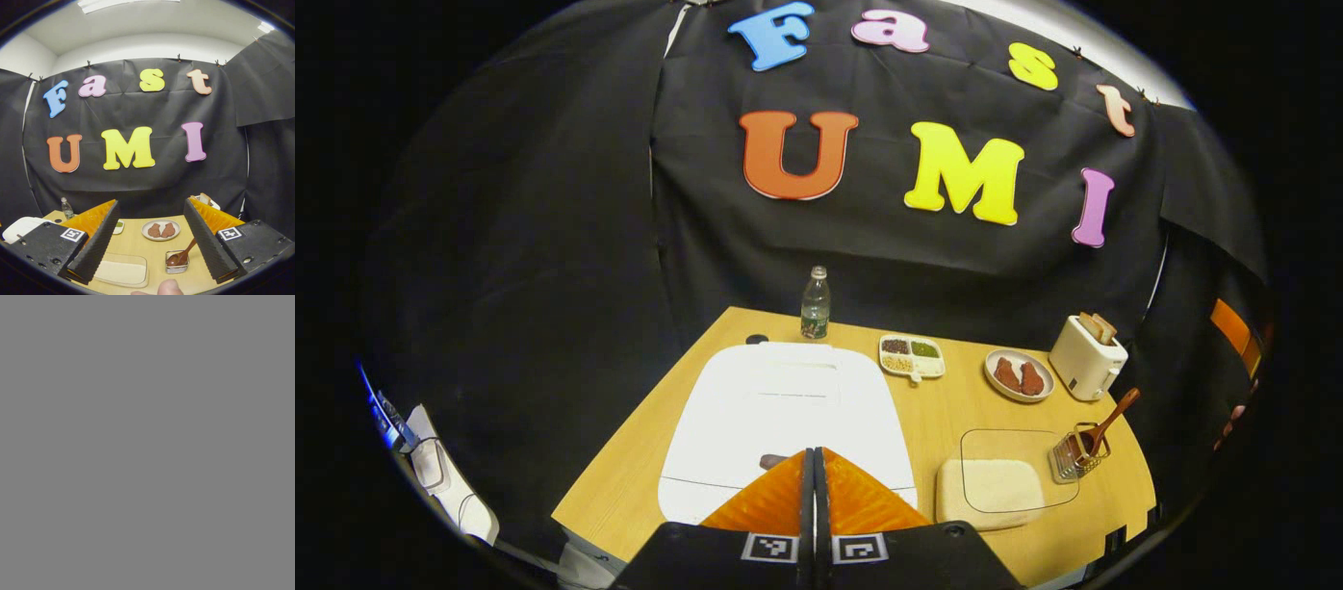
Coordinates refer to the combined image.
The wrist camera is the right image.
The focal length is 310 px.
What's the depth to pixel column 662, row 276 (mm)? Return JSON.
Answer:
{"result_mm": 871}
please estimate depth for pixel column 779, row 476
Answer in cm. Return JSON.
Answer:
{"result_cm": 10.4}
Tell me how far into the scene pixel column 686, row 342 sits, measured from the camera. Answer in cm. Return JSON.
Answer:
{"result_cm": 97.9}
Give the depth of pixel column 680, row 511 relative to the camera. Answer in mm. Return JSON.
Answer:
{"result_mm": 150}
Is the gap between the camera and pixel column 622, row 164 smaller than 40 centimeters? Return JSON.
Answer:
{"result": false}
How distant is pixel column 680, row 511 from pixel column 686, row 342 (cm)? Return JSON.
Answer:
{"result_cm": 90.3}
